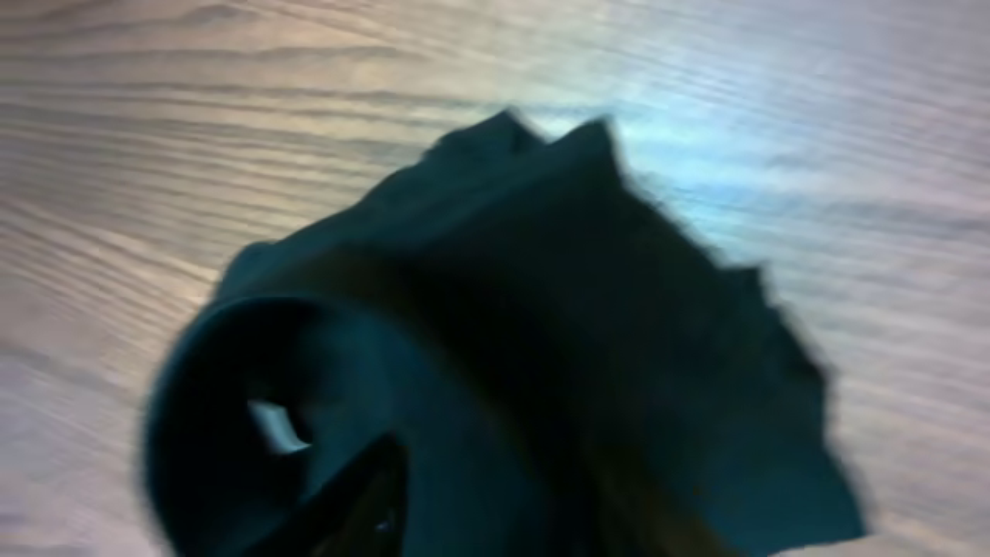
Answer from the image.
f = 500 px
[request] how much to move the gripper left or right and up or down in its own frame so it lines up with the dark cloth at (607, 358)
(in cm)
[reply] right 4.3 cm; down 3.5 cm
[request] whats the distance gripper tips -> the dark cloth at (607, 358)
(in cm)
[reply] approximately 10.3 cm
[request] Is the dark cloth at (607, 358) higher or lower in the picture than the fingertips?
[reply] higher
